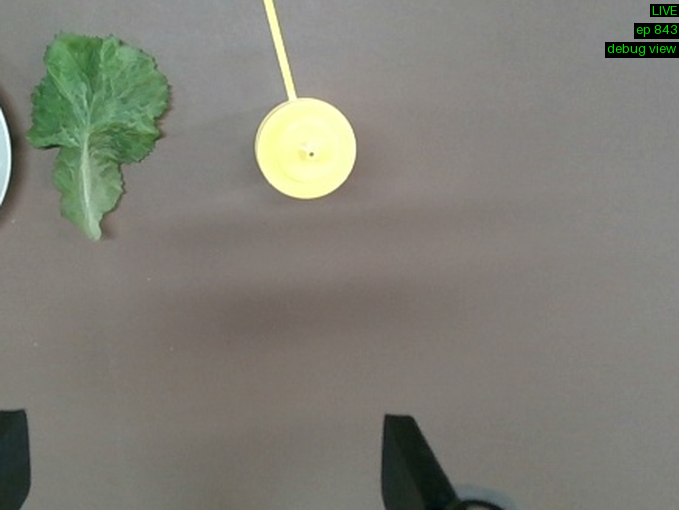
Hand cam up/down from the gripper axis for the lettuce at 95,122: up
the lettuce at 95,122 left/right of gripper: left
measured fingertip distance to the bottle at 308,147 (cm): 22.4
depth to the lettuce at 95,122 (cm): 51.8
